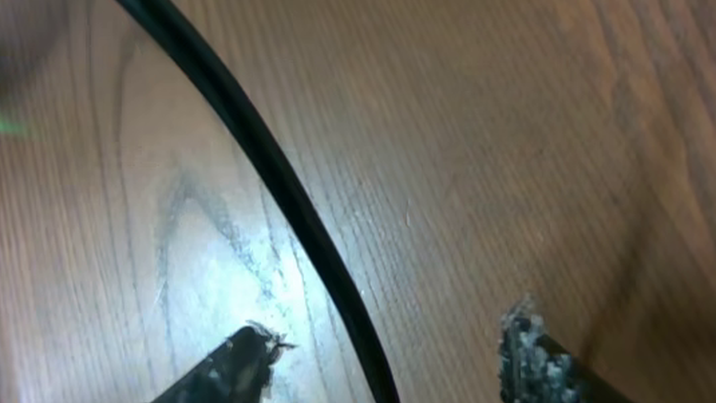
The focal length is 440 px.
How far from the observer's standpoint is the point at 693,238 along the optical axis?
0.578ft

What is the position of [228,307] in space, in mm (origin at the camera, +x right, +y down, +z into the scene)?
(-69, 56, 233)

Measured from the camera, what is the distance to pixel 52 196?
11.03 inches

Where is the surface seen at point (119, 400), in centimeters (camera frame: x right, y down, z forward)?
(-13.3, 11.1, 24.3)

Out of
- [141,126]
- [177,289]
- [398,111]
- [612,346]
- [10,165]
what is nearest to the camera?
[612,346]

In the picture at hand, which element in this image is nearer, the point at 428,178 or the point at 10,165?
the point at 428,178

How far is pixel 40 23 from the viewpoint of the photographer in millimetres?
307

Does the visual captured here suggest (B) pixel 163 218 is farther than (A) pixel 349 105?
Yes

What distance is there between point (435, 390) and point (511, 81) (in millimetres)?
151

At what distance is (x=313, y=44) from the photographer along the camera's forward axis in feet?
0.80

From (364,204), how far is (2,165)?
0.833 ft

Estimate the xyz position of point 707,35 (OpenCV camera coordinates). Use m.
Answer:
(0.155, -0.074, 0.187)

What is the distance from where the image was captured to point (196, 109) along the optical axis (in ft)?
0.85

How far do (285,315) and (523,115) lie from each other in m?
0.15

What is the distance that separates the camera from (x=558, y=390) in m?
0.07

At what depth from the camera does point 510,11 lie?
21.4 centimetres

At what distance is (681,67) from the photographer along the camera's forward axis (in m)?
0.19

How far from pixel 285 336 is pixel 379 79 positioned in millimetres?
141

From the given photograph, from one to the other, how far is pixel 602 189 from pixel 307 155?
0.474 ft

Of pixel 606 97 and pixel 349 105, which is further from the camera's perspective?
pixel 349 105

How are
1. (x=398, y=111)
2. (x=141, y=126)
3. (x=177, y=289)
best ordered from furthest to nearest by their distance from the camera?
(x=141, y=126) > (x=177, y=289) > (x=398, y=111)

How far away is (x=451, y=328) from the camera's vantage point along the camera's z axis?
0.20 meters

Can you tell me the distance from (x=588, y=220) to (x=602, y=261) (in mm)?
19
